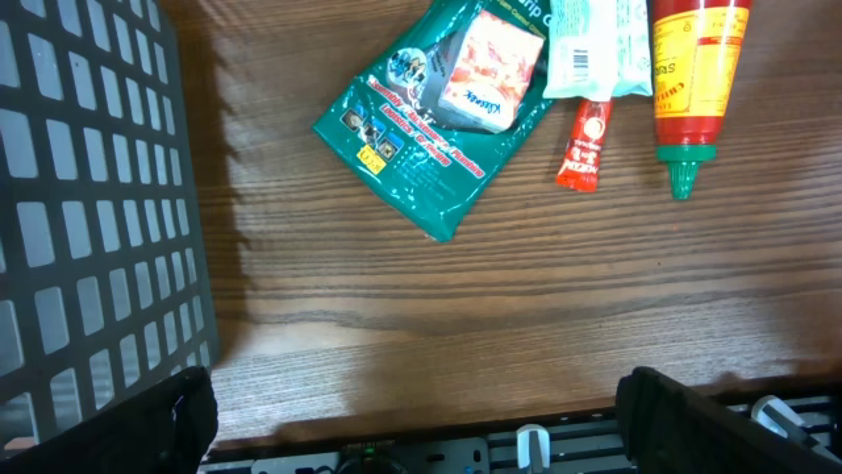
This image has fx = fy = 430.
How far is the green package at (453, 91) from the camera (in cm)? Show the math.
Actual size: about 12.5 cm
Endpoints: (393, 45), (522, 143)
Size in the image = sqrt((522 - 393)^2 + (143 - 45)^2) = 162 px
Distance = focal length * actual size / size in the image = 430 * 12.5 / 162 = 33.2 cm
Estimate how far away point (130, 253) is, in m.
0.234
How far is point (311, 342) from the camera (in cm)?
37.2
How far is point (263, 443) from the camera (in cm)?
38.1
